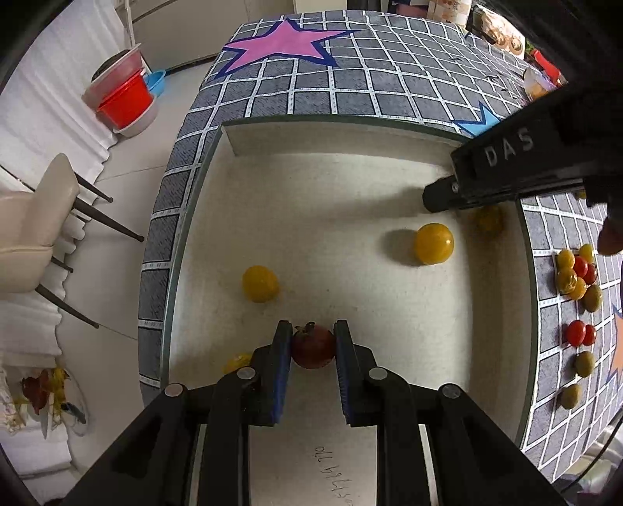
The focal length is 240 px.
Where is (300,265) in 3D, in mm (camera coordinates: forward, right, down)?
(142, -8, 0)

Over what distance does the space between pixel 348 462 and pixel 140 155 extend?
1.404 metres

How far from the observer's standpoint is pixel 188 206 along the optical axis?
0.124 metres

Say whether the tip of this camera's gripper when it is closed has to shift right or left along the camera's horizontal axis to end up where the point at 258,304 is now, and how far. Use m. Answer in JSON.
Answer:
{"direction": "left", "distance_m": 0.032}

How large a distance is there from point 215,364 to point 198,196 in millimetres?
102

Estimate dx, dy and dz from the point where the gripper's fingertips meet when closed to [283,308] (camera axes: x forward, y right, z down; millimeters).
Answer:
(5, -17, -10)

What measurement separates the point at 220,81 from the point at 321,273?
0.254 m

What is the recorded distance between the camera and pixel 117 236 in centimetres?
79.5

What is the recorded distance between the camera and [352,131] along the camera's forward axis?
14.4 cm

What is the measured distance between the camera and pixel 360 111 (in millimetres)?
179

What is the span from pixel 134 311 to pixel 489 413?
3.280ft

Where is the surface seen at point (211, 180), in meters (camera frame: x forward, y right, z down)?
(0.141, -0.067, -0.056)

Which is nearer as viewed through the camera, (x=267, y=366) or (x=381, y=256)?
(x=267, y=366)

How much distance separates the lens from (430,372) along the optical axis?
0.394 ft

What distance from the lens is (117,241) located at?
0.789m

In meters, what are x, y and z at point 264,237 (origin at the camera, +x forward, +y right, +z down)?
(0.148, -0.031, -0.018)

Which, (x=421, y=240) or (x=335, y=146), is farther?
(x=335, y=146)

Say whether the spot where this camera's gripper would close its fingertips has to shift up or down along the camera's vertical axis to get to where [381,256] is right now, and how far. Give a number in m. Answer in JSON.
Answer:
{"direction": "up", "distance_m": 0.040}

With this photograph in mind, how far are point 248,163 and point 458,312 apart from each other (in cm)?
18.0

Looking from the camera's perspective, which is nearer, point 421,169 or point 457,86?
point 421,169

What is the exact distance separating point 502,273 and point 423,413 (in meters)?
0.124

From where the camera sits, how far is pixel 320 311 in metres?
0.134

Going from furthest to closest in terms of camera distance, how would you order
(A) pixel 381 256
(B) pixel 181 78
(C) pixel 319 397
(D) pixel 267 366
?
1. (B) pixel 181 78
2. (A) pixel 381 256
3. (C) pixel 319 397
4. (D) pixel 267 366

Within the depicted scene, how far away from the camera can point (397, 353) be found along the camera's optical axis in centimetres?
12.5

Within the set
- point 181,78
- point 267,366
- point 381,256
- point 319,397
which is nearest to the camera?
point 267,366

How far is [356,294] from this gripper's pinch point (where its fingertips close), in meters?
0.031

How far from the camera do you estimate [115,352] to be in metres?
0.672
